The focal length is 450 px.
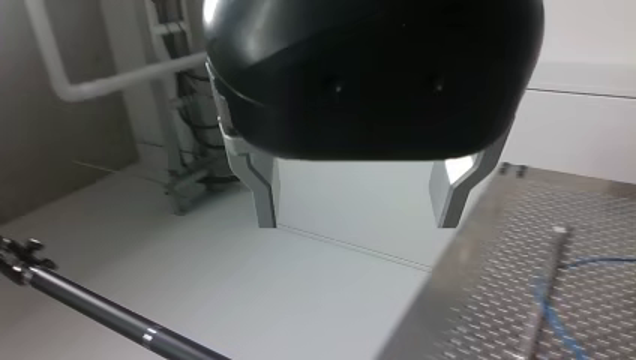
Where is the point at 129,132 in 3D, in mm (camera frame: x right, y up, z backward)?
(-1107, 352, -2615)

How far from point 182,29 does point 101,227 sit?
0.94 metres

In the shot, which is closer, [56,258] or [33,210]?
[56,258]

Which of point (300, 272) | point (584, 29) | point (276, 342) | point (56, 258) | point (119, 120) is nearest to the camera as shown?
point (584, 29)

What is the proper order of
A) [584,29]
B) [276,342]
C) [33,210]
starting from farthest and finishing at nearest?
[33,210] → [276,342] → [584,29]

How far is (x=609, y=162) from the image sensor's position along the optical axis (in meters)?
1.20

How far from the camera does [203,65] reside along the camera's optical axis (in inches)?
77.06

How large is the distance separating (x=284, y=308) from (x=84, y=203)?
4.396 feet

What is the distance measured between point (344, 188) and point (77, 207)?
1396 mm

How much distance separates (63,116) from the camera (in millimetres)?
2278

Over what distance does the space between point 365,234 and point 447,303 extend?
3.963 feet

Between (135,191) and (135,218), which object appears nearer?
(135,218)

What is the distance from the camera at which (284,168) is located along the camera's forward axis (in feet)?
5.91

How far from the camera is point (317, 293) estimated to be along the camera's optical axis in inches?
62.20

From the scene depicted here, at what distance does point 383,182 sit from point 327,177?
0.23 m

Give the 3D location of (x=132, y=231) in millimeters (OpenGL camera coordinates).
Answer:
(-835, -164, -2003)

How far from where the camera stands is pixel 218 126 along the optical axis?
2115mm

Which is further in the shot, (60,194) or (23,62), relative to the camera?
(60,194)

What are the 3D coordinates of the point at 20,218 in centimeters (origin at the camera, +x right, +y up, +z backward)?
(-144.2, -11.4, -217.4)

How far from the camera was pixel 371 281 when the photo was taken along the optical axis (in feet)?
5.33

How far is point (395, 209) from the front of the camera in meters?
1.62

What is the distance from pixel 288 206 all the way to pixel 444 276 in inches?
52.87

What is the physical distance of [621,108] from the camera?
1.14 m
